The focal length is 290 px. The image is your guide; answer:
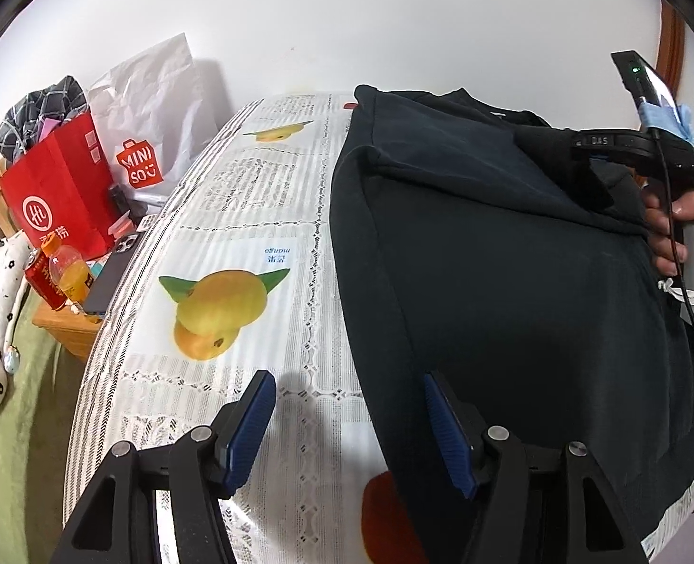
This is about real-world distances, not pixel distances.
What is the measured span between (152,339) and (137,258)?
83 millimetres

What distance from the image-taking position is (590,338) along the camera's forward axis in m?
0.14

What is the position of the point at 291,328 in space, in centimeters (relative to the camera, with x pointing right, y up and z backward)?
(-2.8, -2.4, -14.6)

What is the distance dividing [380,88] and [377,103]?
17.1 cm

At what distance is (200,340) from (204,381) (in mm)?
23

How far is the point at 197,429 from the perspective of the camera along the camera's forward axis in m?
0.07

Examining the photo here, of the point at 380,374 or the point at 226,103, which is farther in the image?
the point at 226,103

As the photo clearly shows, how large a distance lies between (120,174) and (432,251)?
54.8cm

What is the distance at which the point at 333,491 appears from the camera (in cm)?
9.6

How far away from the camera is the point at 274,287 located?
0.16m

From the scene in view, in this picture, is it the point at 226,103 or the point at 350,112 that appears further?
the point at 226,103

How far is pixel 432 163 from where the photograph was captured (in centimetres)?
23.5

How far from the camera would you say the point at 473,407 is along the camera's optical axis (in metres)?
0.08

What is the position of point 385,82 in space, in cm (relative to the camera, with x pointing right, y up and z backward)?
(6.8, 35.8, -43.4)

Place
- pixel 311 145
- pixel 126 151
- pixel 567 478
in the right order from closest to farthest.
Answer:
pixel 567 478
pixel 311 145
pixel 126 151

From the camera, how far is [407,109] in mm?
324

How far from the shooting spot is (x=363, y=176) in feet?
0.72

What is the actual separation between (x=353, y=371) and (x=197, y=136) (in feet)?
1.60

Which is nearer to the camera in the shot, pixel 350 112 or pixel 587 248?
pixel 587 248

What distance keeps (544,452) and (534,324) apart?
0.339 ft

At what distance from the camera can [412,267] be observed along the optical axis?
169mm

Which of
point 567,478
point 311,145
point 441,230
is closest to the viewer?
point 567,478

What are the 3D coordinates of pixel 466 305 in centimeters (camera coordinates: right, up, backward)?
(6.7, -1.2, -15.4)
